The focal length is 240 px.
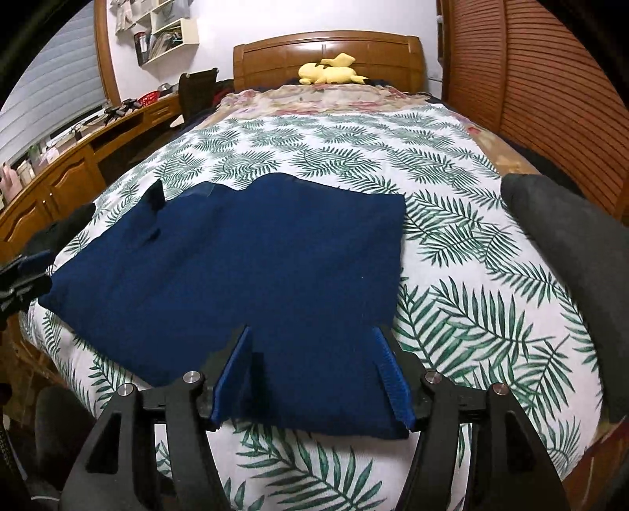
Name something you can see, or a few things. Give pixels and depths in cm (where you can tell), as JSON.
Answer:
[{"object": "floral quilt", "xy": [314, 100]}, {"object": "wooden headboard", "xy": [326, 49]}, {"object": "window blind", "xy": [51, 86]}, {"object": "yellow plush toy", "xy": [330, 72], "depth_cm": 123.5}, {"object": "bed", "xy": [451, 244]}, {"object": "wooden desk", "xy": [59, 168]}]

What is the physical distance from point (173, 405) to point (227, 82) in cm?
222.0

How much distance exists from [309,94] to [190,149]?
0.889m

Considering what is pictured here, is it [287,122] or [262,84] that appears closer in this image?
[287,122]

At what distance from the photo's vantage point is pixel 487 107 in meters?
0.646

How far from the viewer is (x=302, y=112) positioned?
0.882 metres

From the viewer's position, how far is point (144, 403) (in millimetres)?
65

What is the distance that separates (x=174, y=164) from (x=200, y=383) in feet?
2.446

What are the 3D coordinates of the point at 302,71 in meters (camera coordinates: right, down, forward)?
(-0.071, -1.362, 1.273)

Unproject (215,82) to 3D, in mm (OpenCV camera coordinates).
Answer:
(-668, -1271, 1205)

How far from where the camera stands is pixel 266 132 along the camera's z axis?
682 millimetres

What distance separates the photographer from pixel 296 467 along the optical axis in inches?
4.58

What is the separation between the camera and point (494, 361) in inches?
5.58

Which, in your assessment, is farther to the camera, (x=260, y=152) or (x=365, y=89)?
(x=365, y=89)

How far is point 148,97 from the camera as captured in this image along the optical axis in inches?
48.20

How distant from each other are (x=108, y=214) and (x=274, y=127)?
58.5 cm

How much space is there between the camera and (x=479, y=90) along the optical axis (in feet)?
2.202

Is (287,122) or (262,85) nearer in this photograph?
(287,122)
